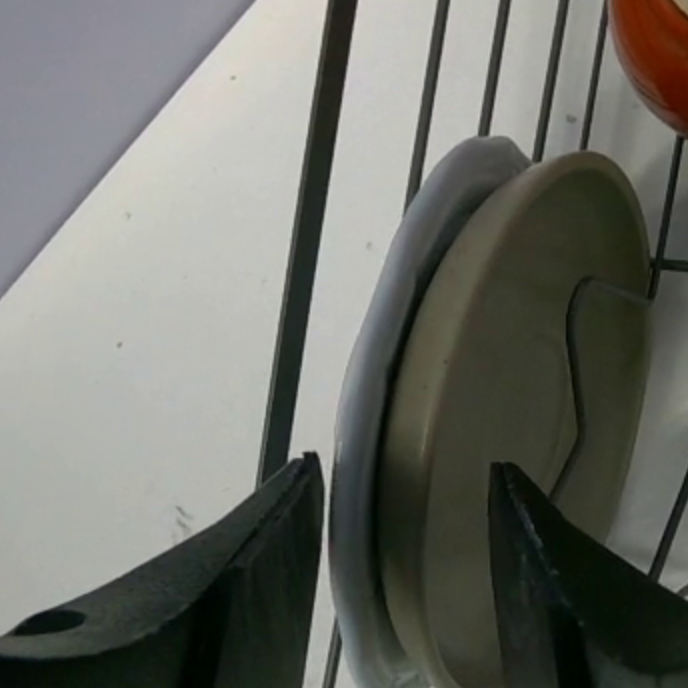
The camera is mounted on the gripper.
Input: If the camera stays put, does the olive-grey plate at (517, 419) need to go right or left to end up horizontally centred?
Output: Left.
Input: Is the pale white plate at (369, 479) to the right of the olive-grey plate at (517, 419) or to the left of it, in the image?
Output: Left.
